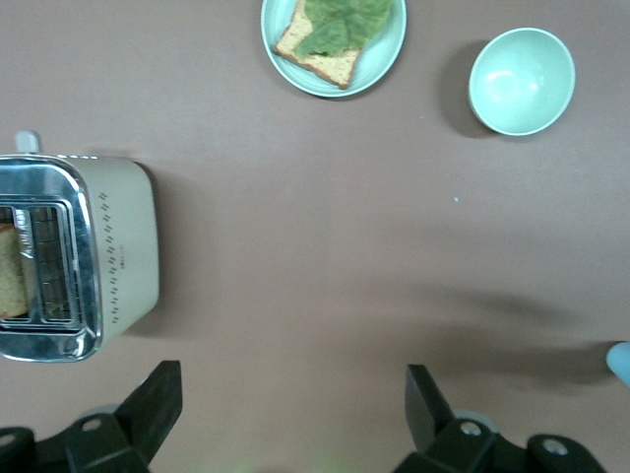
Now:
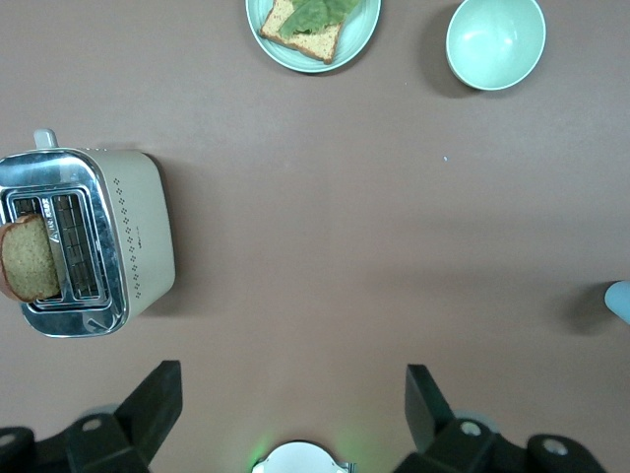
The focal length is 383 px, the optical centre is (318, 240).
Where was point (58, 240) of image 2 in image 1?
[31, 256]
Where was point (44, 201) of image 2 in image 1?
[19, 212]
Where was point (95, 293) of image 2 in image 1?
[68, 314]
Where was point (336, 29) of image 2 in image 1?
[355, 53]
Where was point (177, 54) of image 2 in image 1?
[183, 62]
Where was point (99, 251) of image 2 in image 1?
[76, 272]
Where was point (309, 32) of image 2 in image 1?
[326, 54]
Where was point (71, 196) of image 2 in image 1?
[50, 209]
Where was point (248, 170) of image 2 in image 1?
[247, 192]
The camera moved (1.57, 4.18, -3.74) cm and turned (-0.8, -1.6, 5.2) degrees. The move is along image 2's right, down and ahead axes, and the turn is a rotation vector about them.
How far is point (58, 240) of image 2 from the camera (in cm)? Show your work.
In image 1: (31, 256)
Lens distortion: small
Corrected for the turn = (31, 256) rotated by (0.8, 1.6, -5.2) degrees = (50, 275)
Disparity in y = 275 - 240 = 35 px
Pixels from centre = 275 - 240 = 35 px
Depth = (focal length * move down - pixels from centre * move ahead) / disparity = (383 * 4.18 - 35 * (-3.74)) / 35 = (1600.94 - (-130.9)) / 35 = 1731.84 / 35 = 49.5 cm
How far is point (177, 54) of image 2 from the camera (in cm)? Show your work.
In image 1: (183, 62)
Lens distortion: small
Corrected for the turn = (183, 62) rotated by (0.8, 1.6, -5.2) degrees = (178, 70)
Disparity in y = 70 - 54 = 16 px
Pixels from centre = 70 - 240 = -170 px
Depth = (focal length * move down - pixels from centre * move ahead) / disparity = (383 * 4.18 - (-170) * (-3.74)) / 16 = (1600.94 - 635.8) / 16 = 965.14 / 16 = 60.3 cm
